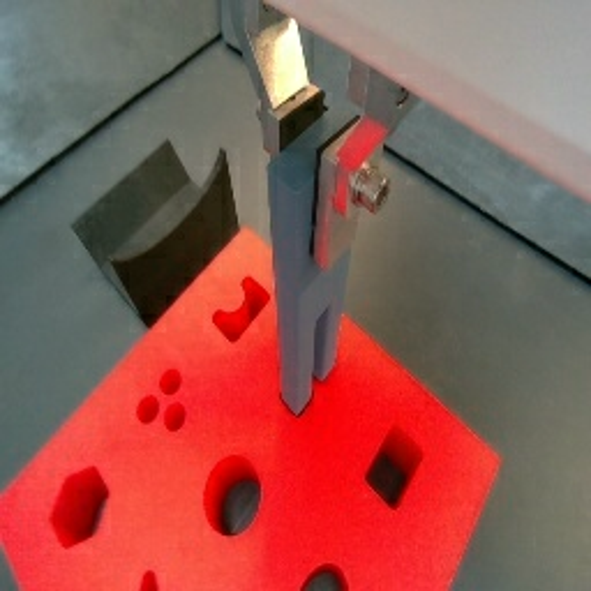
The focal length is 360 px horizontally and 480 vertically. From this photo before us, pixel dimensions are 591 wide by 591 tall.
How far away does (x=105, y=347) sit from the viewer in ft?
1.061

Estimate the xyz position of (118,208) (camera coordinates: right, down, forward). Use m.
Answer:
(-0.167, -0.066, 0.354)

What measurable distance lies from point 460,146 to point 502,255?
9.4 centimetres

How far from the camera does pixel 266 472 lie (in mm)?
226

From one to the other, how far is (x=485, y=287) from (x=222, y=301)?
0.789ft

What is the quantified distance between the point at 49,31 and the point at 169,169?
0.604 ft

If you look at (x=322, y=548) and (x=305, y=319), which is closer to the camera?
(x=305, y=319)

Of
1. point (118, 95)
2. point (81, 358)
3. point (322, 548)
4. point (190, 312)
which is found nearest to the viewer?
point (322, 548)

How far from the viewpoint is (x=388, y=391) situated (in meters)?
0.245

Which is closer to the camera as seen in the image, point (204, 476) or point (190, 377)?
point (204, 476)

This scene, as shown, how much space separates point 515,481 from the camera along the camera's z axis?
264 mm

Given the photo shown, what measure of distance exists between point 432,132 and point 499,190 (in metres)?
0.082

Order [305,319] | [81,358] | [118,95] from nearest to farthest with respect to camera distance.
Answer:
[305,319] < [81,358] < [118,95]

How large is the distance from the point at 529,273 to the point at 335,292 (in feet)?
0.836

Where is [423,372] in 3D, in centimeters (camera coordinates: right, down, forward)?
(11.3, 4.7, 30.2)

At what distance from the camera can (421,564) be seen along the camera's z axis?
0.201 meters

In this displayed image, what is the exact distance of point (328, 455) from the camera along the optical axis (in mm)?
229

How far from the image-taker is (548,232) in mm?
338

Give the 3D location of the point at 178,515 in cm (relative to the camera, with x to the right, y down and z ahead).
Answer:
(-6.6, 9.9, 21.7)

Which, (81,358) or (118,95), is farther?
(118,95)

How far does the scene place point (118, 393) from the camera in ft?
0.827

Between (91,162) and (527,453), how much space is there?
1.616 feet

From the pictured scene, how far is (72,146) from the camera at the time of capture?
442mm
